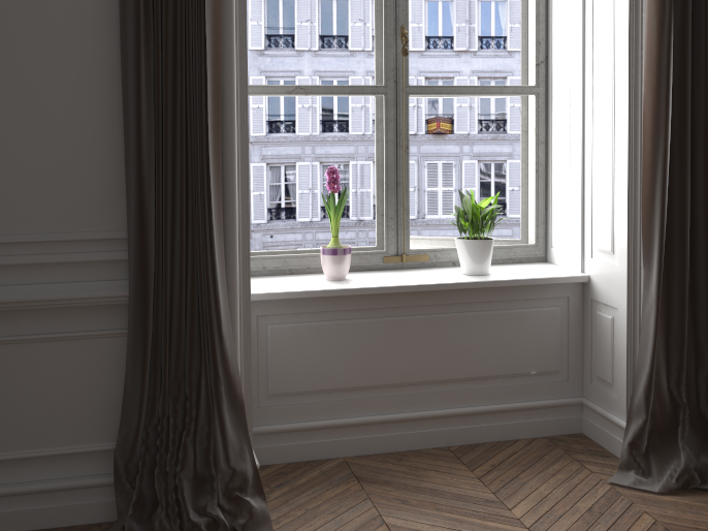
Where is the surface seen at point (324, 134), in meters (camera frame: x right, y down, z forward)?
(-0.22, -0.98, 6.81)

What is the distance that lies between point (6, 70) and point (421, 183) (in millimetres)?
4377

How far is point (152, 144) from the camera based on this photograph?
9.83 feet

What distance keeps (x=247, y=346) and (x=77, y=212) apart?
74cm

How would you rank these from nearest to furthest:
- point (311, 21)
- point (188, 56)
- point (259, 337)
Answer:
point (188, 56) → point (259, 337) → point (311, 21)

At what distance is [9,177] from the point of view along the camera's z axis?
2.99m

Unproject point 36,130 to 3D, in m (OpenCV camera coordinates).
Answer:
(-1.05, -0.44, 2.99)

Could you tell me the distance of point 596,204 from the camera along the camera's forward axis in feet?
12.5

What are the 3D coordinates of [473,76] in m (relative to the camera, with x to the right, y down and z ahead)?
(0.92, -1.44, 6.89)

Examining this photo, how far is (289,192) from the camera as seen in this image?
683 cm

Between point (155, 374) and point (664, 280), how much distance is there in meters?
1.92

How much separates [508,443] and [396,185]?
46.8 inches

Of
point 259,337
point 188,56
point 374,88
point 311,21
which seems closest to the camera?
point 188,56

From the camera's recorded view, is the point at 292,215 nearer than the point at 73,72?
No

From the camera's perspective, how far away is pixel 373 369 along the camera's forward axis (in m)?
3.77

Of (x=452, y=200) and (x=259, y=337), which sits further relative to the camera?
(x=452, y=200)

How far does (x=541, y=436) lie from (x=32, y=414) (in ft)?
6.79

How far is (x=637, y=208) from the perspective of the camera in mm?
3546

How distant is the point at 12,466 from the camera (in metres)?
3.14

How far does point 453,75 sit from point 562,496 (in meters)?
4.17

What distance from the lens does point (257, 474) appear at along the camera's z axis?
3187mm

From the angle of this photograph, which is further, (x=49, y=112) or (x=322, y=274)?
(x=322, y=274)

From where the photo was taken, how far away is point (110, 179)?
3072mm
